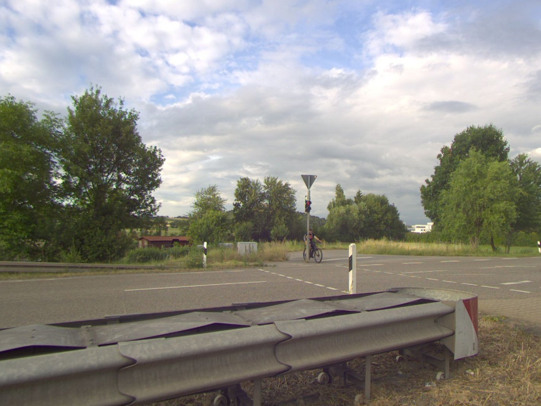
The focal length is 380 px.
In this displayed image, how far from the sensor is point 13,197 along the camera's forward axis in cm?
1603

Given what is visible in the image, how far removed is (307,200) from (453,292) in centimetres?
1117

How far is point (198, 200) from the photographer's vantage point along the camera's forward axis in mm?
72957

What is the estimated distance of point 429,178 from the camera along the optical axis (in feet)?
135

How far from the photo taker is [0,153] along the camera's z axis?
13.2 m

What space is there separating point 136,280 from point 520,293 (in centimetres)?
958

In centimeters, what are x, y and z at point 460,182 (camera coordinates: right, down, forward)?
(1607, -163, 3185)

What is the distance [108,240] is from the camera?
53.0 feet

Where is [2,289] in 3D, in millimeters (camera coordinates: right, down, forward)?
(-6337, 1973, 9018)

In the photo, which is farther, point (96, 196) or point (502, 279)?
point (96, 196)

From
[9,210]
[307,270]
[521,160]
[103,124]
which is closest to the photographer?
[307,270]

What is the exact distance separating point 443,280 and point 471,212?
25.0 metres

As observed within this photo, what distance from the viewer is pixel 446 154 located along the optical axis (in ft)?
127

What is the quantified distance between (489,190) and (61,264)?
31750 mm

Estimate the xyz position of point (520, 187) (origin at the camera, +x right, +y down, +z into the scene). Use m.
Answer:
(22.84, -1.39, 34.26)

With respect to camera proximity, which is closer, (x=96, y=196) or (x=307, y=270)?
(x=307, y=270)

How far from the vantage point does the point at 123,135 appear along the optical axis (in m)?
15.5

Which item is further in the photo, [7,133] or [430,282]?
[7,133]

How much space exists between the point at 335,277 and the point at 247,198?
221ft

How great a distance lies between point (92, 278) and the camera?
11003 millimetres

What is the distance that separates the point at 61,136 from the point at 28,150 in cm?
129

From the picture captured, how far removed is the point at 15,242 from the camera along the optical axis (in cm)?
1487

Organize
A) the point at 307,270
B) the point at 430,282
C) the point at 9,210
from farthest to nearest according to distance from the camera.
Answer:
the point at 9,210 → the point at 307,270 → the point at 430,282
